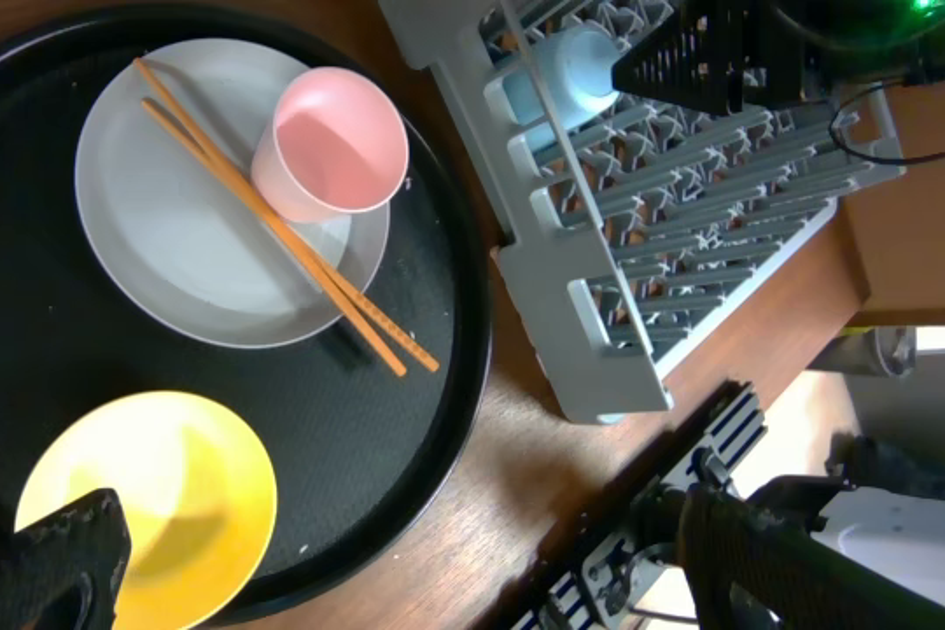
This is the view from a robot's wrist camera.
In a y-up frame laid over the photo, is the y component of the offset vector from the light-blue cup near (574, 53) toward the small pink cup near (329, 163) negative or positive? Negative
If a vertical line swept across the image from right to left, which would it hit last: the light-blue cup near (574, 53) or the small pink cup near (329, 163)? The small pink cup
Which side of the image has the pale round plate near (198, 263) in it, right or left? Left
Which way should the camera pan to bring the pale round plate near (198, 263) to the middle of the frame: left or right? Left
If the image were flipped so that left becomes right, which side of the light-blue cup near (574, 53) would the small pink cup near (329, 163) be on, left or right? Right
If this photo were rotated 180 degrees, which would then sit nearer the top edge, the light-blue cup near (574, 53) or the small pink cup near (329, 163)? The small pink cup
